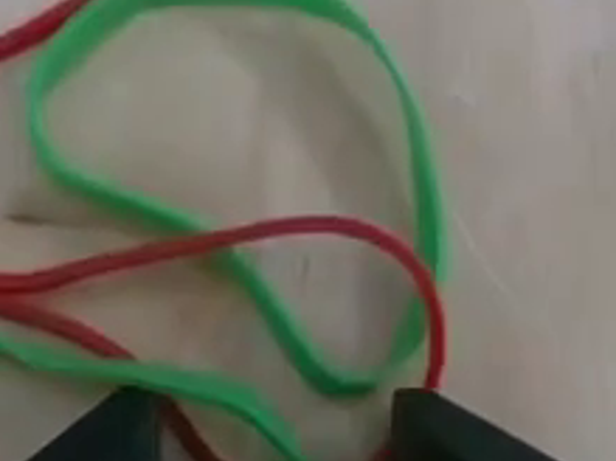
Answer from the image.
the spot at pixel <209, 158> distance to camera: 12cm
the spot at pixel <254, 262> observed depth: 12cm
the spot at pixel <448, 206> distance from lens: 13cm
farther one between the spot at pixel <600, 456> and the spot at pixel <372, 21>: The spot at pixel <372, 21>
range to the spot at pixel <308, 274>: 12cm
